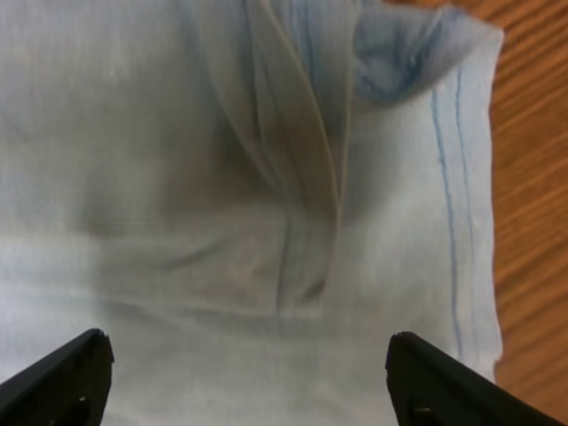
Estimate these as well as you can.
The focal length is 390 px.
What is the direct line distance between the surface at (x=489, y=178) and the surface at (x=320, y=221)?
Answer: 58 millimeters
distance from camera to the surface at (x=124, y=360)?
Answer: 134 millimeters
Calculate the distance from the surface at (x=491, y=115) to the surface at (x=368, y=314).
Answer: 77 millimeters
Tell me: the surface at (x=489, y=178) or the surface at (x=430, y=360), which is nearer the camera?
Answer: The surface at (x=430, y=360)
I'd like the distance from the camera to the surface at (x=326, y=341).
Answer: 142 millimeters
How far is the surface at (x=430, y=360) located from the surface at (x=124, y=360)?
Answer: 106 millimeters
